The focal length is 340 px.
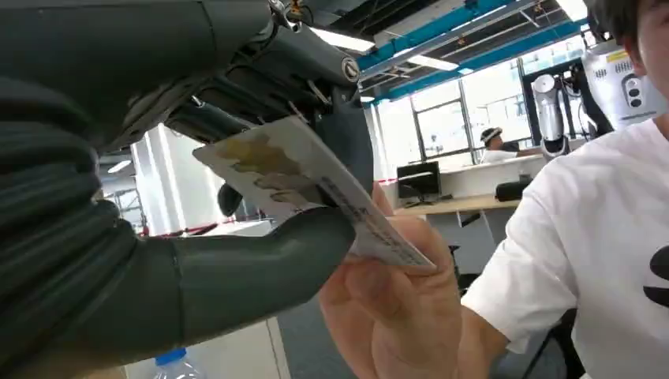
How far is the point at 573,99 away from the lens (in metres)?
1.452

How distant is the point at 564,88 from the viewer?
147.5 cm

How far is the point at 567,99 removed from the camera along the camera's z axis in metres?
1.458

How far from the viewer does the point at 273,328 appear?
1.755ft

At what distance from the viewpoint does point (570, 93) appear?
57.02 inches

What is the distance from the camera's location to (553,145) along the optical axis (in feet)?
4.841
